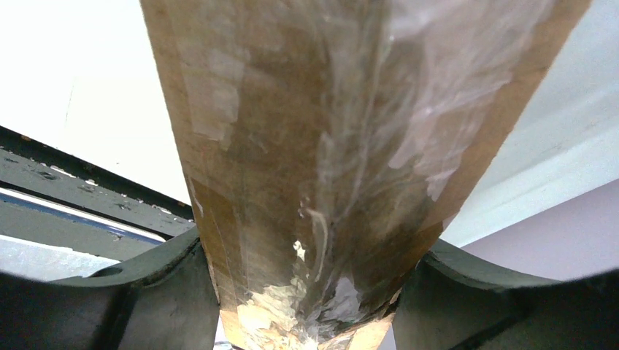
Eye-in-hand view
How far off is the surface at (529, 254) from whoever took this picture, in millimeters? Its depth is about 639 mm.
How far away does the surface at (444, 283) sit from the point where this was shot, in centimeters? It's 7.6 cm away.
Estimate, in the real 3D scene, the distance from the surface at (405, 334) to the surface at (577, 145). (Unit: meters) About 0.489 m, straight-line.
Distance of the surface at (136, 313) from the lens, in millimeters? Close to 64 mm.
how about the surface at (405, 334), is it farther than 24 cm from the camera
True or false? false
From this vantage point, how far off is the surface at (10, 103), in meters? About 0.215 m from the camera.
